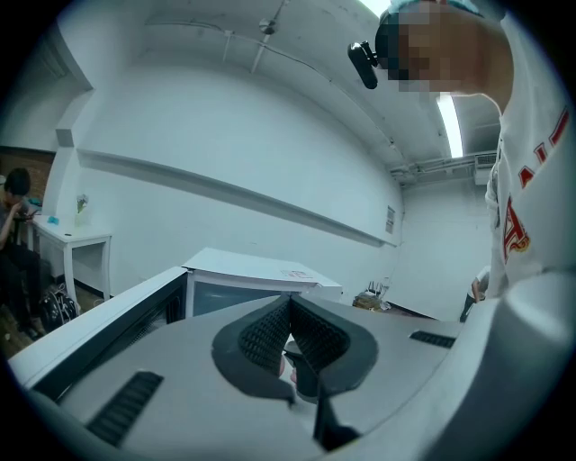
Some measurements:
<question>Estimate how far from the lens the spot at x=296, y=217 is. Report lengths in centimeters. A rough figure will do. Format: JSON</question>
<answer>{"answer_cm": 164}</answer>
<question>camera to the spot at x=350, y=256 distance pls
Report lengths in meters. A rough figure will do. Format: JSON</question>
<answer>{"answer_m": 2.12}</answer>
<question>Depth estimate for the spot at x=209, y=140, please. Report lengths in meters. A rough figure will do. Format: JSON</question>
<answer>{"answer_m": 1.03}</answer>
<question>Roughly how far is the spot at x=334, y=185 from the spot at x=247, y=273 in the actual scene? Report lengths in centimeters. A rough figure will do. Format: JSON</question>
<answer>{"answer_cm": 171}</answer>
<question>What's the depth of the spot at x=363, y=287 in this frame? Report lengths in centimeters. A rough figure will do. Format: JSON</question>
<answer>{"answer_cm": 237}</answer>
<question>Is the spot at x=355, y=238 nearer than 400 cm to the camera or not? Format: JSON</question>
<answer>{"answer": true}</answer>
